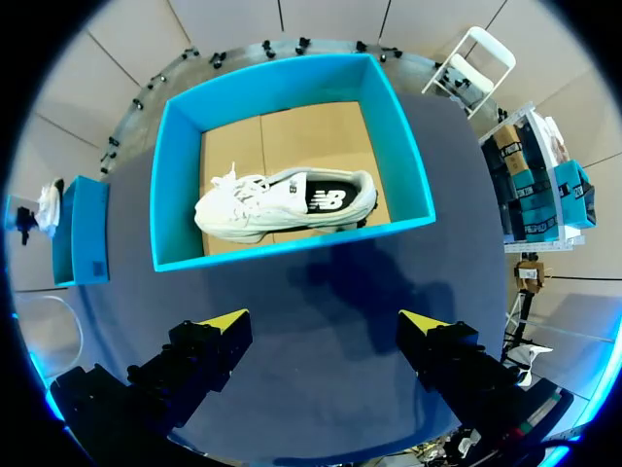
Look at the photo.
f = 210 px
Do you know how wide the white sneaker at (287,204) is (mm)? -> 80
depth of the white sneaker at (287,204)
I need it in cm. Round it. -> 24
